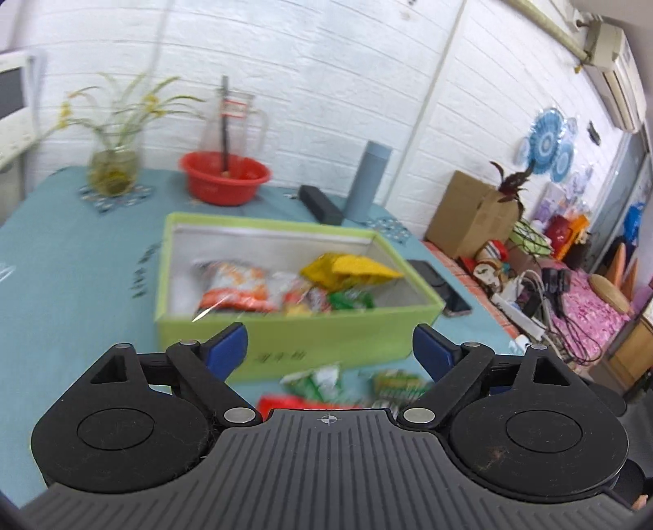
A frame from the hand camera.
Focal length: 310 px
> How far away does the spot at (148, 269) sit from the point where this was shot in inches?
Its depth is about 13.1 inches.
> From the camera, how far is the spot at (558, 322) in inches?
About 32.0 inches.
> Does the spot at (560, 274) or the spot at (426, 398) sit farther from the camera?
The spot at (560, 274) is the more distant one.
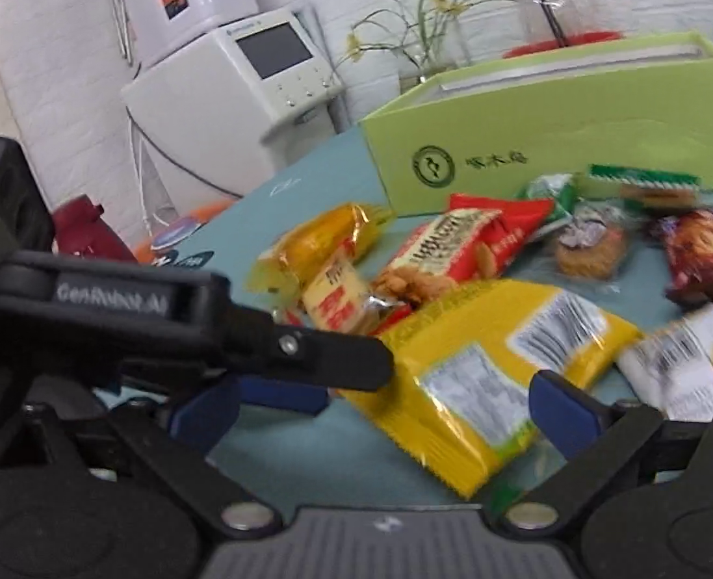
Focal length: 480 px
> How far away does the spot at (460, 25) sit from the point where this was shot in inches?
Its depth is about 29.6 inches.
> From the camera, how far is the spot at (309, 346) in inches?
About 5.8 inches.
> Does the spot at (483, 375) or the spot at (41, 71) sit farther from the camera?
The spot at (41, 71) is the more distant one.
